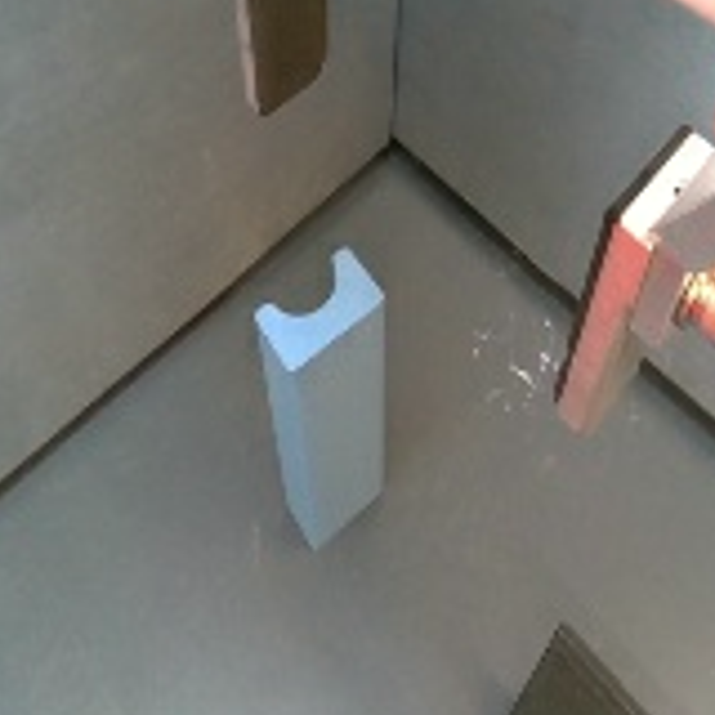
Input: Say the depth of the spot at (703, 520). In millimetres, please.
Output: About 304 mm.
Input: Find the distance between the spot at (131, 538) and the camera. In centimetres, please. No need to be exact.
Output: About 31 cm.
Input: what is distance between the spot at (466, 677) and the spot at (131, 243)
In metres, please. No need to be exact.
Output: About 0.21 m.
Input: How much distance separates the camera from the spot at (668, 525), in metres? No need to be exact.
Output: About 0.30 m.
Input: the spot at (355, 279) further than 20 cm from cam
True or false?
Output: True.
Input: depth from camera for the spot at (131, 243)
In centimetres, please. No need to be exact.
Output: About 34 cm.
